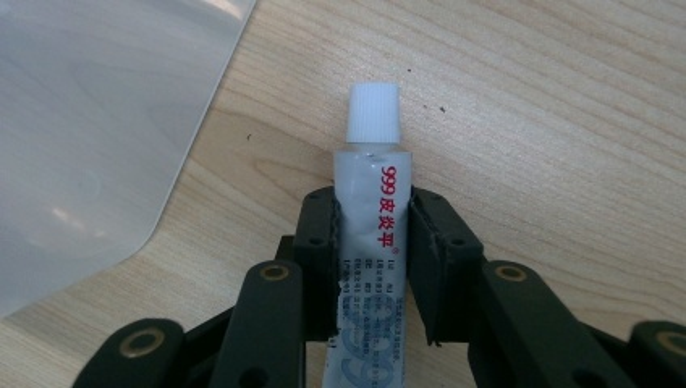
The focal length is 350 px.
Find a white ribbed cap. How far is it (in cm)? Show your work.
Position in the image: (372, 115)
Edges: (372, 83), (372, 143)
Size in the image = 143 - 83 = 60 px
True size: about 1.4 cm
Depth = focal length * true size / size in the image = 350 * 1.4 / 60 = 8.2 cm
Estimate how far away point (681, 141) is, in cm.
10.6
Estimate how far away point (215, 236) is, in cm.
11.8
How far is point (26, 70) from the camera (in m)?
0.115
